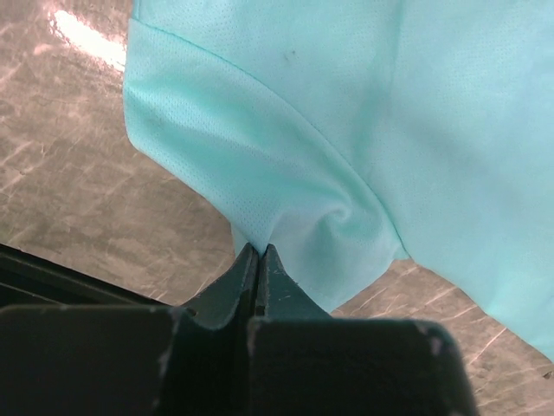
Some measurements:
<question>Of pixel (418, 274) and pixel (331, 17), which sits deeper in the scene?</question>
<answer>pixel (418, 274)</answer>
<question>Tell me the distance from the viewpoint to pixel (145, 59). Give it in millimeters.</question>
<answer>141</answer>
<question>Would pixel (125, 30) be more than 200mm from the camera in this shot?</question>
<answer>No.</answer>
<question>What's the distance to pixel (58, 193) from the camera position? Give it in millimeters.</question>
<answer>170</answer>
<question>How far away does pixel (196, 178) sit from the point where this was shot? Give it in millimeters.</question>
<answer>152</answer>
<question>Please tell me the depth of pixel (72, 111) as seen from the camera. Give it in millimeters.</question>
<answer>151</answer>
